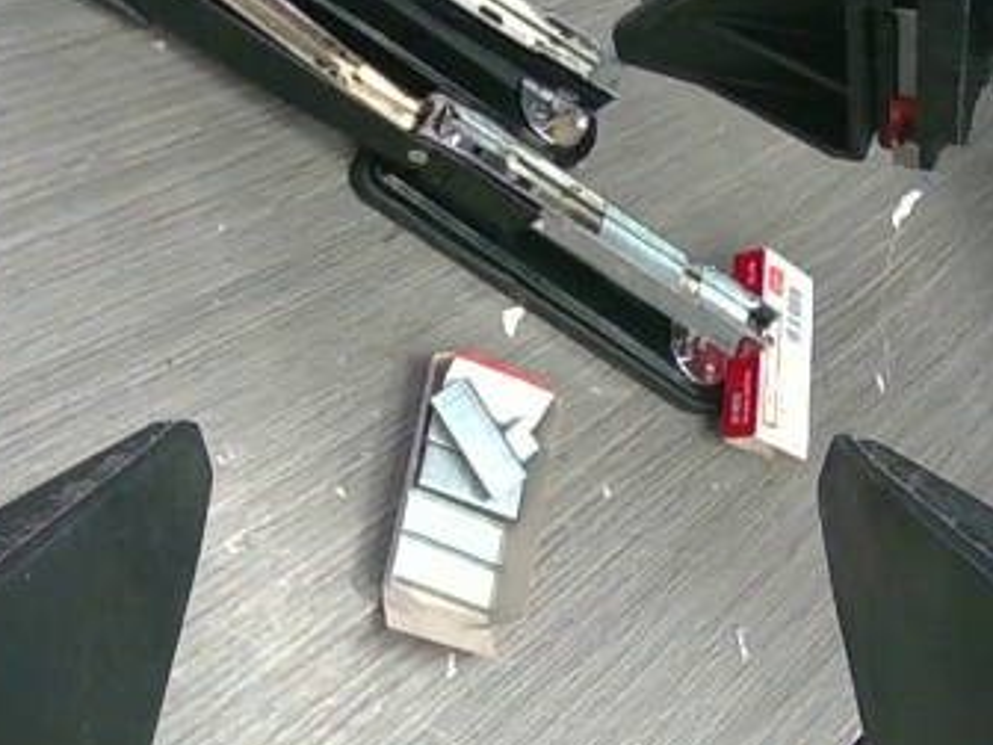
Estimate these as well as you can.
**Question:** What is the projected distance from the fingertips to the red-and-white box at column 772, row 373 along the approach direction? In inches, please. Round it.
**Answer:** 6 in from the fingertips.

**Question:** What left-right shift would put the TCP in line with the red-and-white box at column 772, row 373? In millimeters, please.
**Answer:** My estimate is 86 mm right.

